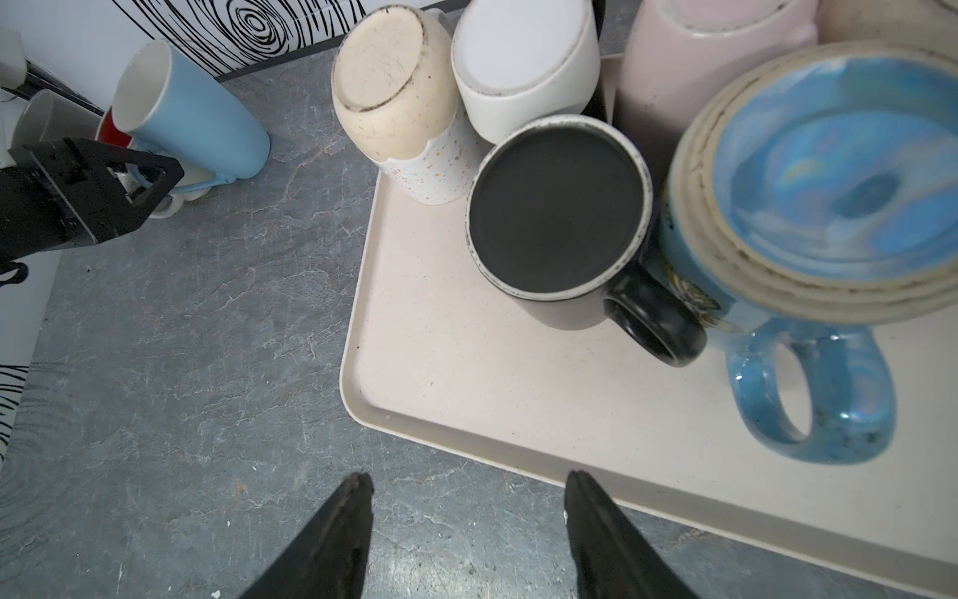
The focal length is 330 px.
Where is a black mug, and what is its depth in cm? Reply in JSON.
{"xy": [558, 212], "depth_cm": 14.2}
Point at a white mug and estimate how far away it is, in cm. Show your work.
Location: (524, 62)
Endpoints: (453, 72), (599, 72)
Span in pixels = 599 − 453 = 146 px
Actual span ≈ 7.2 cm
Depth = focal length × actual span / span in pixels = 330 × 7.2 / 146 = 16.3 cm
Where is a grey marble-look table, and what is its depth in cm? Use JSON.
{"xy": [181, 337], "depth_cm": 37.7}
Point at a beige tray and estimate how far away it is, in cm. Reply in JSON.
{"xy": [466, 363], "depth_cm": 24.6}
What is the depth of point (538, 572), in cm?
20.8
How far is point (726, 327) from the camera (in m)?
0.130
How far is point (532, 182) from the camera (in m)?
0.149
